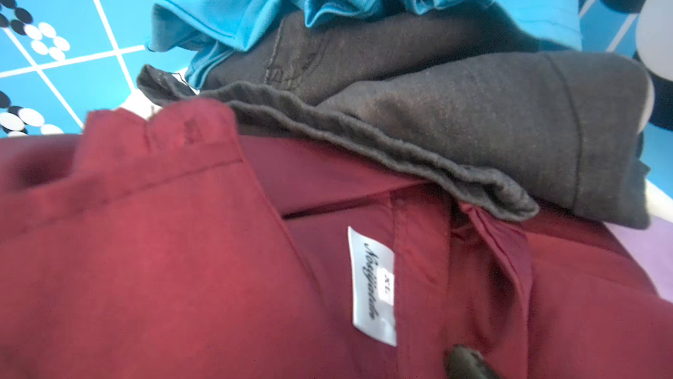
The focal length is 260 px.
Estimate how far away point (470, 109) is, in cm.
11.6
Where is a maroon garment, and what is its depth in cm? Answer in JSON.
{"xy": [139, 264], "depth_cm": 5.7}
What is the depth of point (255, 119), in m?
0.127
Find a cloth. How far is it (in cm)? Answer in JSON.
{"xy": [212, 18], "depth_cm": 16.6}
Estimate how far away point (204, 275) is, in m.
0.060
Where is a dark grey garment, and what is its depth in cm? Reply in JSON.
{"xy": [310, 62], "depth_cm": 16.0}
